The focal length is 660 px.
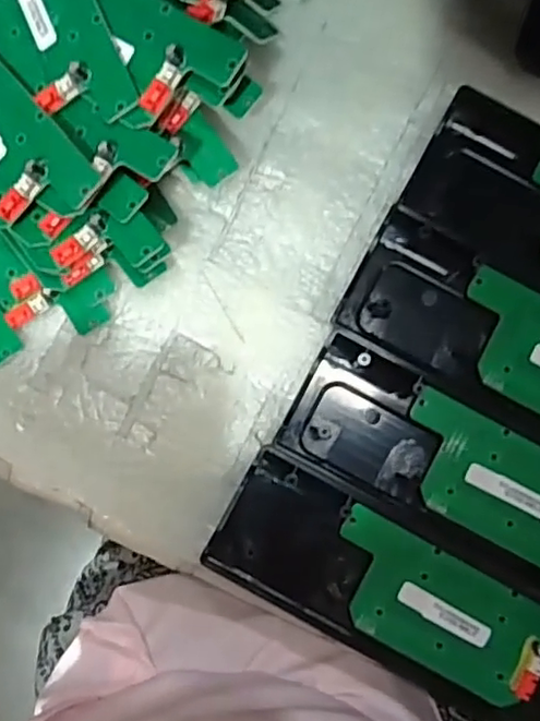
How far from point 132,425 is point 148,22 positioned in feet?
0.621

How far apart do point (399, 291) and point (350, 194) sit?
0.190 feet

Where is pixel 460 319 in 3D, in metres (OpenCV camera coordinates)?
(0.099, -0.021, 0.346)

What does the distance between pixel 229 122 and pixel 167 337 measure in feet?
0.385

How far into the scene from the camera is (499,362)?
0.338 metres

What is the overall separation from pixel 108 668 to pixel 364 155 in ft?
1.136

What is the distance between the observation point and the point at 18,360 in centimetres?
34.2

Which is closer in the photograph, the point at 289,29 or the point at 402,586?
the point at 402,586

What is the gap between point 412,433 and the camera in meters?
0.340

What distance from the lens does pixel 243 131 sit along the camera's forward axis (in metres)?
0.354

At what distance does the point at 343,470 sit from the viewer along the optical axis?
340mm

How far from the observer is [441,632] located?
32.5 centimetres

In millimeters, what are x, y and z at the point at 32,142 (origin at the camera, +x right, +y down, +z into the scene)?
(-108, -98, 306)

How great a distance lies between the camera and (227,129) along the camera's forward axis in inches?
13.94

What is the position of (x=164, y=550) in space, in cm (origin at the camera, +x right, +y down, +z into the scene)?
(-5.5, 9.9, 34.1)

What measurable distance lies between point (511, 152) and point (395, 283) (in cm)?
9.0

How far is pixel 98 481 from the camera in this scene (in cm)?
33.9

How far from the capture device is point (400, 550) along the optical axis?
1.075 feet

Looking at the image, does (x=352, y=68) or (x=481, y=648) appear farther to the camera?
(x=352, y=68)

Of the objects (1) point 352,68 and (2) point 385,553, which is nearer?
(2) point 385,553

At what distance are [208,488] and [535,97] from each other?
0.268m
